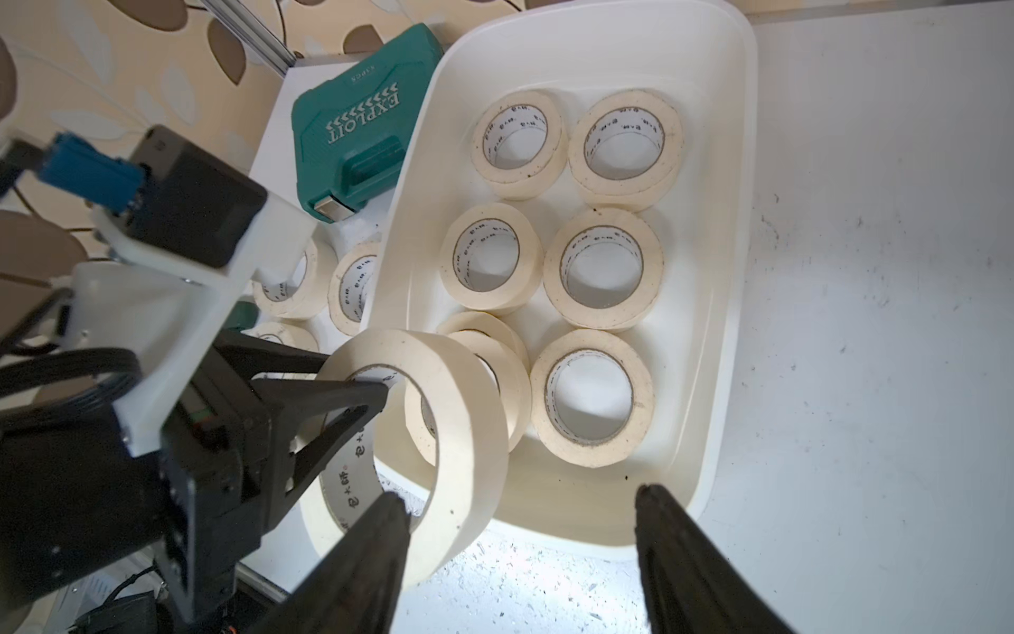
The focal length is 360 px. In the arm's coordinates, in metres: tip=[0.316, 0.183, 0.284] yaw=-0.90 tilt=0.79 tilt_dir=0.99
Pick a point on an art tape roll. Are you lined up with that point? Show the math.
Art tape roll: at (628, 113)
Going straight down, the gripper lands at: (593, 451)
Error right in the picture ≈ 0.054 m
Error up in the picture ≈ 0.319 m
Picture right, in the arm's axes = (cos(yaw), sin(yaw)) = (cos(-0.90), sin(-0.90)) = (0.622, -0.783)
Picture up, in the arm's axes = (-sin(yaw), cos(yaw)) = (0.783, 0.622)
Move = error right × picture right + error up × picture up = 0.054 × (0.622, -0.783) + 0.319 × (0.783, 0.622) = (0.283, 0.156) m
Target = tip + move = (0.316, 0.183) + (0.283, 0.156) = (0.599, 0.339) m
Length of the move = √(0.283² + 0.156²) = 0.323 m
Lined up (within 0.02 m)? 0.323 ≥ 0.02, so no
